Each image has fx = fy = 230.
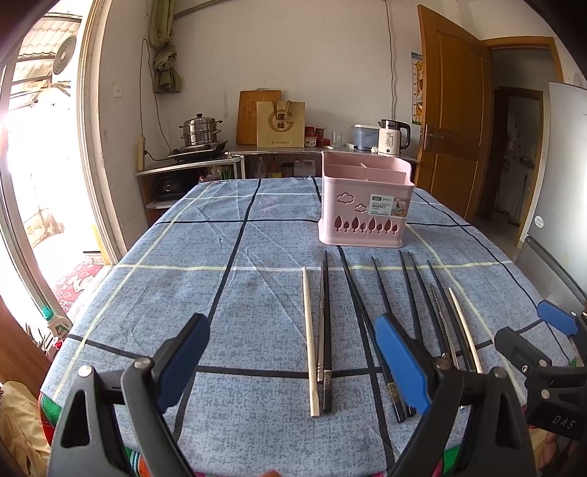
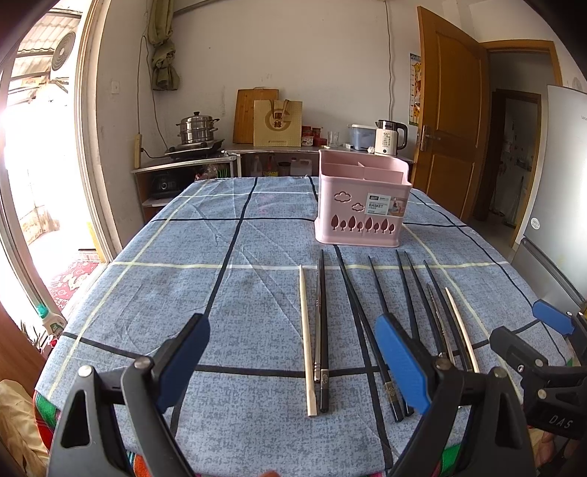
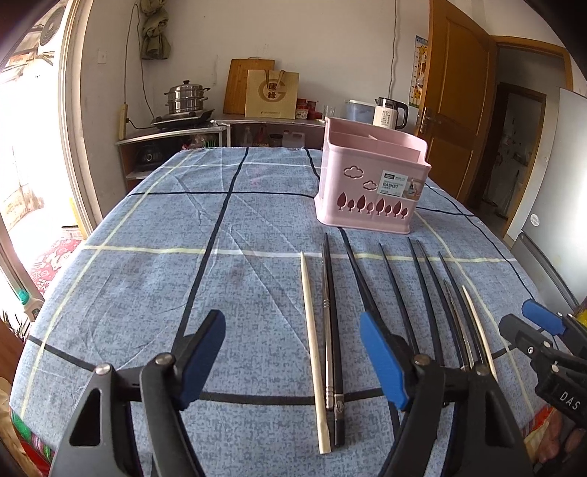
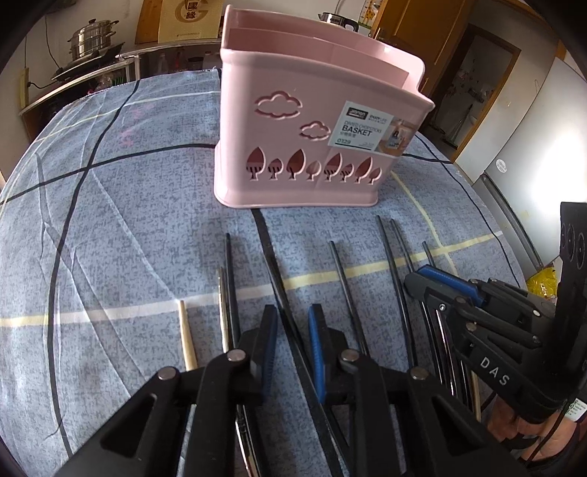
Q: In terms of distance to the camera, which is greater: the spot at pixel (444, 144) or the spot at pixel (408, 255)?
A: spot at pixel (444, 144)
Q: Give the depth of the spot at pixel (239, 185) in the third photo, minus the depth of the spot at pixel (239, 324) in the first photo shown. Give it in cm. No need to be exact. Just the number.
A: 17
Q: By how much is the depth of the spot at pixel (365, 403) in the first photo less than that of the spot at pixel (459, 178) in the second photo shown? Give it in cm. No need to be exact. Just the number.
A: 126
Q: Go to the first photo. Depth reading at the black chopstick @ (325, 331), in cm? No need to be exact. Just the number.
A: 21
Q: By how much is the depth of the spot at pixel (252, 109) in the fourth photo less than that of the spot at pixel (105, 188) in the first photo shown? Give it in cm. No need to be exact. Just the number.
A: 86
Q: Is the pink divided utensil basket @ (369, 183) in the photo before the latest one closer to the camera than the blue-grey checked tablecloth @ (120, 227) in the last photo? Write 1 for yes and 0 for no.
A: 0
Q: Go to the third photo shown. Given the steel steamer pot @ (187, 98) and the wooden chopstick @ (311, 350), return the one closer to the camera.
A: wooden chopstick
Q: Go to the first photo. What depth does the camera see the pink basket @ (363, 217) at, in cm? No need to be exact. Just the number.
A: 35
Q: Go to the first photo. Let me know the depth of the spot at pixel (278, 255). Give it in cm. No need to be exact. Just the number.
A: 33
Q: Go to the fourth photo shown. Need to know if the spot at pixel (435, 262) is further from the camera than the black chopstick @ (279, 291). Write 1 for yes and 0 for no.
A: 1
